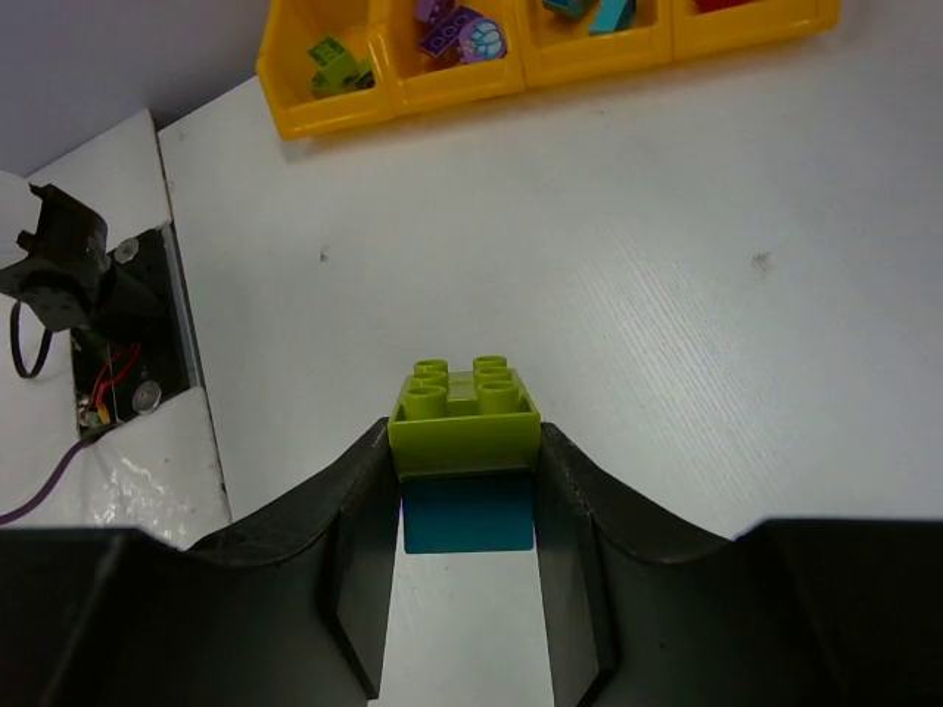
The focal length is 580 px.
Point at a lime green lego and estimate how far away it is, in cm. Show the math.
Location: (466, 423)
Endpoints: (391, 420), (538, 412)
Size in pixels = √((538 - 391)² + (420 - 412)²) = 147 px
Actual size ≈ 3.1 cm
Depth = focal length × actual size / size in pixels = 580 × 3.1 / 147 = 12.2 cm
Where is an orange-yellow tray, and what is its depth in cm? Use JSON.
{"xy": [551, 50], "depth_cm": 47.5}
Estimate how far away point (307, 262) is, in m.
0.524
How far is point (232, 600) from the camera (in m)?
0.048
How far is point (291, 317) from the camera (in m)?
0.505
